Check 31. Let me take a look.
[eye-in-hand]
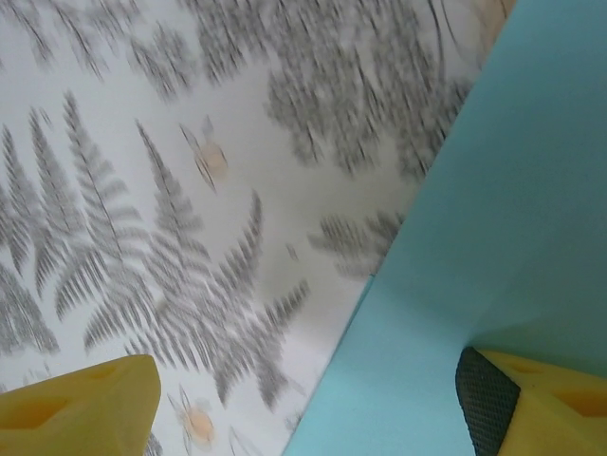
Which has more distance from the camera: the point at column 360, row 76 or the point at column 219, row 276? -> Given the point at column 219, row 276 and the point at column 360, row 76, the farther one from the lens is the point at column 219, row 276.
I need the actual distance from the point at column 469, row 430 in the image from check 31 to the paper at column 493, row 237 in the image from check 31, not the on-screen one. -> As the crow flies, the point at column 469, row 430 in the image from check 31 to the paper at column 493, row 237 in the image from check 31 is 4.7 centimetres.
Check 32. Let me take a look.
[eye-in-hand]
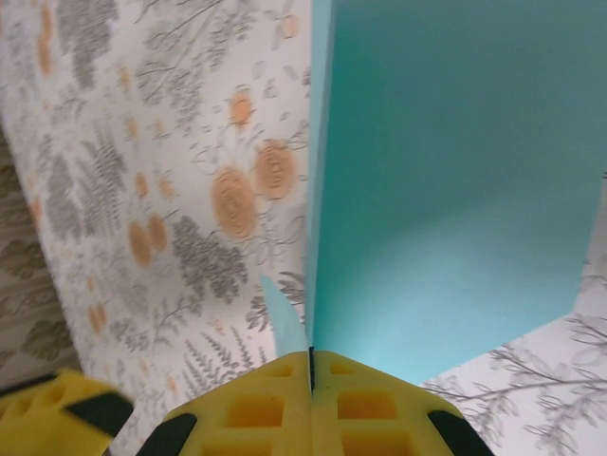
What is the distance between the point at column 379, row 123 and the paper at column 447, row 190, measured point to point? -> Measured point to point, the point at column 379, row 123 and the paper at column 447, row 190 are 3.4 centimetres apart.
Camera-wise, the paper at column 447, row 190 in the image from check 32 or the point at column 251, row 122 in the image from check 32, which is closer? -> Between the paper at column 447, row 190 in the image from check 32 and the point at column 251, row 122 in the image from check 32, the lens is nearest to the paper at column 447, row 190 in the image from check 32.
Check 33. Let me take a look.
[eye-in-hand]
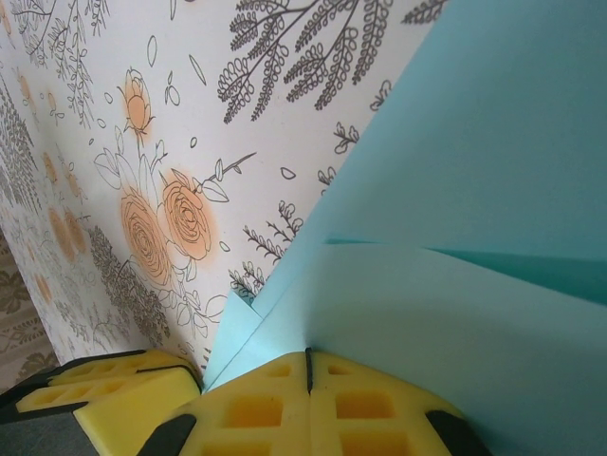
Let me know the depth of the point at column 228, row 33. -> The camera is separated from the point at column 228, row 33 by 7.8 centimetres.
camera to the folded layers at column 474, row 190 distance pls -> From the viewpoint of this photo, the folded layers at column 474, row 190 is 5.3 centimetres away.
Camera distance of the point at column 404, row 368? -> The estimated depth of the point at column 404, row 368 from the camera is 7.2 centimetres.
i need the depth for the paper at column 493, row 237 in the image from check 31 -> The paper at column 493, row 237 in the image from check 31 sits 8.3 centimetres from the camera.
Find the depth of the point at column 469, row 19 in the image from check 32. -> From the lens, the point at column 469, row 19 in the image from check 32 is about 11.0 centimetres away.
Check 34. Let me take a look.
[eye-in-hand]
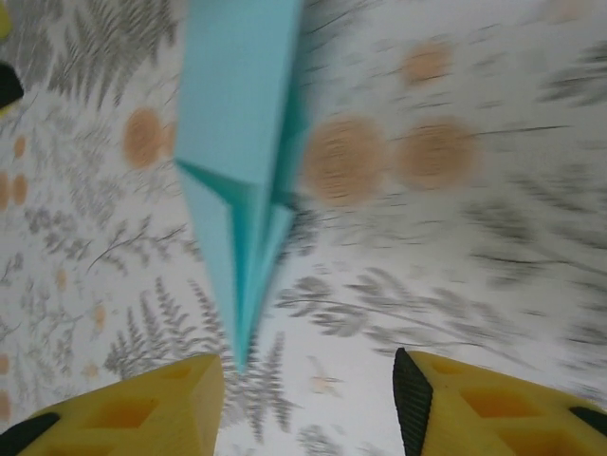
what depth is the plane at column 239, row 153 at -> Measured from the camera, the plane at column 239, row 153 is 18.3 centimetres away.
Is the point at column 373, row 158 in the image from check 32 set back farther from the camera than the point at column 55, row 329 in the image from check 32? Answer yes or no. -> No.
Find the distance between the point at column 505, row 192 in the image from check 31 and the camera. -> In camera coordinates, the point at column 505, row 192 in the image from check 31 has a depth of 7.9 centimetres.
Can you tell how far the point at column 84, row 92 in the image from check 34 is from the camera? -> The camera is separated from the point at column 84, row 92 in the image from check 34 by 28.0 centimetres.
